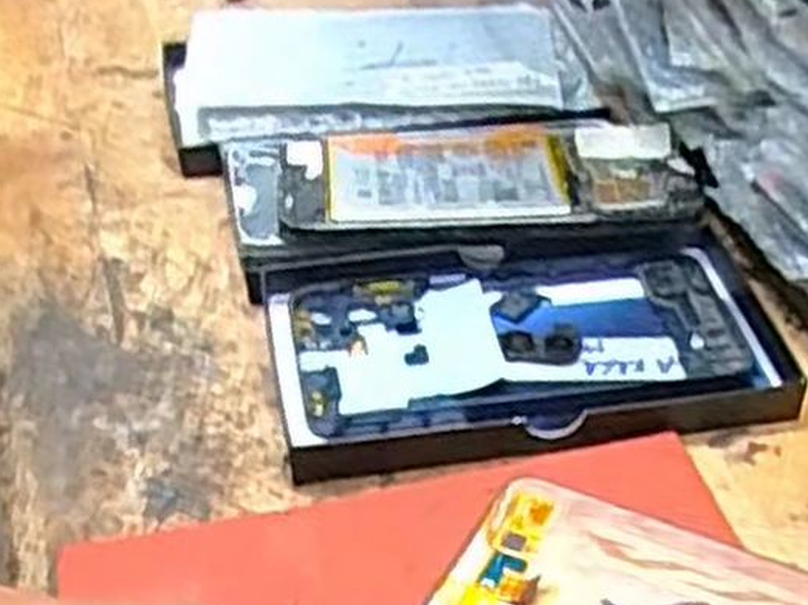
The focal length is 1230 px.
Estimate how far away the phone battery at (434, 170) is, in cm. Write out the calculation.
Opposite edges: (327, 184), (565, 172)
True size ≈ 9.4 cm
Size in pixels = sqrt((565 - 327)^2 + (184 - 172)^2) = 238 px
Depth = focal length * true size / size in pixels = 1230 * 9.4 / 238 = 48.6 cm
